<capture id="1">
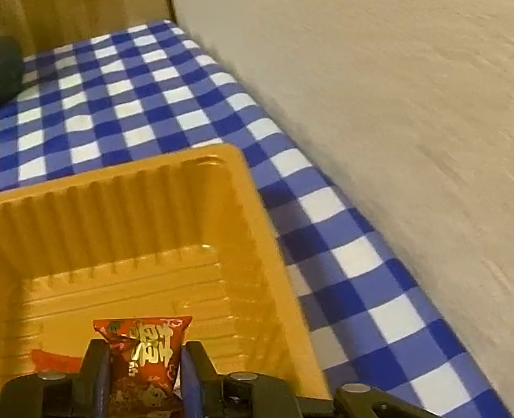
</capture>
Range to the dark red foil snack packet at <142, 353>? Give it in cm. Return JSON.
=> {"value_cm": 13.1}
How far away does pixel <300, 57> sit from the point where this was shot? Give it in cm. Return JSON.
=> {"value_cm": 40.3}
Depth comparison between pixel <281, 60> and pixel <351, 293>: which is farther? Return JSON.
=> {"value": "pixel <281, 60>"}
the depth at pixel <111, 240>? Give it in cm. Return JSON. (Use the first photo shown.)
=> {"value_cm": 35.4}
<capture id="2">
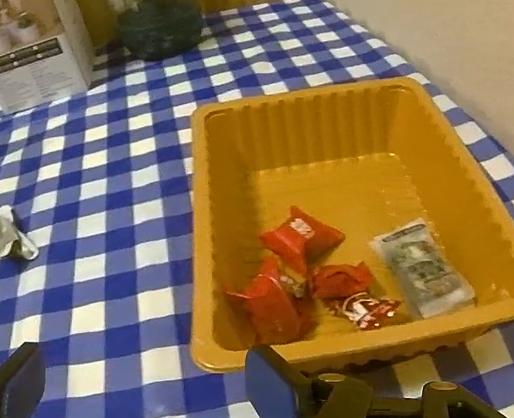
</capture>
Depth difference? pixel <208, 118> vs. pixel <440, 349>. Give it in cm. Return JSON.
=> {"value_cm": 13.2}
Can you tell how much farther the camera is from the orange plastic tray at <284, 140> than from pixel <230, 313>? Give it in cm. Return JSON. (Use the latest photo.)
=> {"value_cm": 16.4}
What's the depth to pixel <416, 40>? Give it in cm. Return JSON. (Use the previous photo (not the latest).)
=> {"value_cm": 26.2}
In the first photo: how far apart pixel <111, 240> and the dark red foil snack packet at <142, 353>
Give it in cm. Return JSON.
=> {"value_cm": 23.5}
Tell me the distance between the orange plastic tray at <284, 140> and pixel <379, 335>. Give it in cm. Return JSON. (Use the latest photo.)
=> {"value_cm": 24.7}
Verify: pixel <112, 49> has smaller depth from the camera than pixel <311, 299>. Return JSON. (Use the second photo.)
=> {"value": false}
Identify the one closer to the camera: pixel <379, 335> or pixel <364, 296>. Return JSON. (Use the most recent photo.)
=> {"value": "pixel <379, 335>"}
